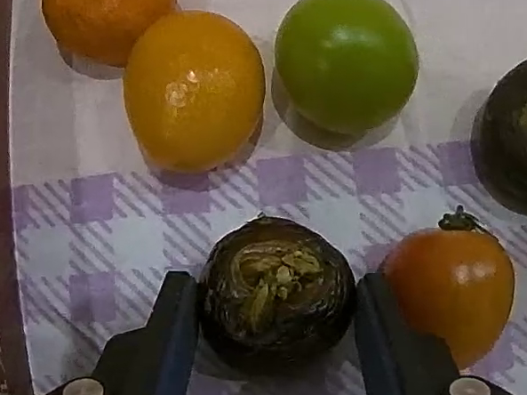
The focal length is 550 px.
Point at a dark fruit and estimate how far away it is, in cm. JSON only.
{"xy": [278, 292], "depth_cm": 11.2}
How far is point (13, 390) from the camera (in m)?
0.110
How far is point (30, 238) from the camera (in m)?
0.135
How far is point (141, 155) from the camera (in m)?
0.144
